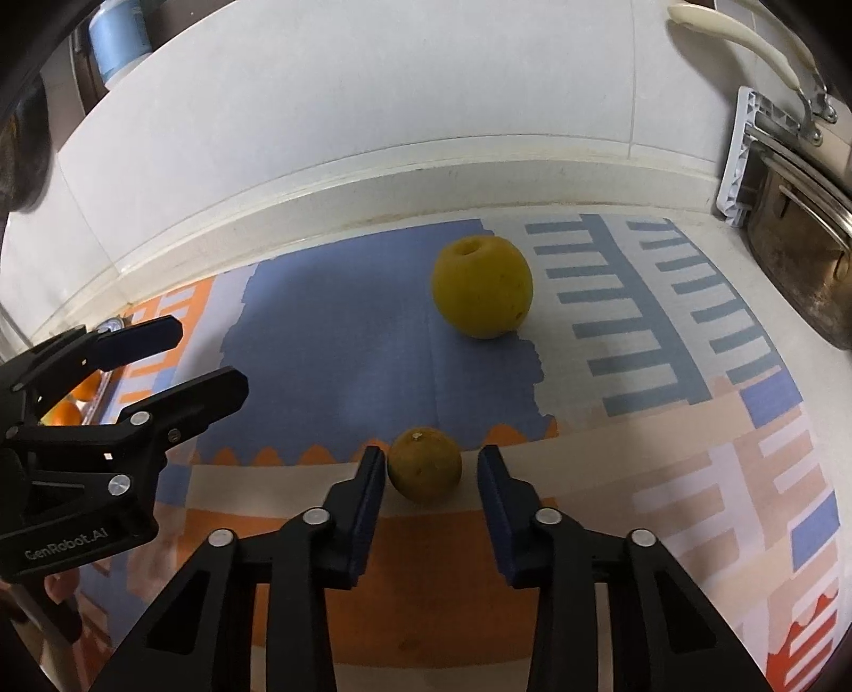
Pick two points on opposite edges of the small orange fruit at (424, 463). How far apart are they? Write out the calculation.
True size: about 2.8 cm
Endpoints: (420, 427), (429, 504)
Size in the image = sqrt((429 - 420)^2 + (504 - 427)^2) = 78 px
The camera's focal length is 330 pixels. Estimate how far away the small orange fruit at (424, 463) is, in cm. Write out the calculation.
Distance from the camera = focal length * true size / size in the image = 330 * 2.8 / 78 = 11.8 cm
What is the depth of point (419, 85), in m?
0.18
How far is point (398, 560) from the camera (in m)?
0.11
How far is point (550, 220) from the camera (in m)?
0.22
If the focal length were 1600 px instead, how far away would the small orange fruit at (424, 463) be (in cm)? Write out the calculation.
Distance from the camera = focal length * true size / size in the image = 1600 * 2.8 / 78 = 57.4 cm
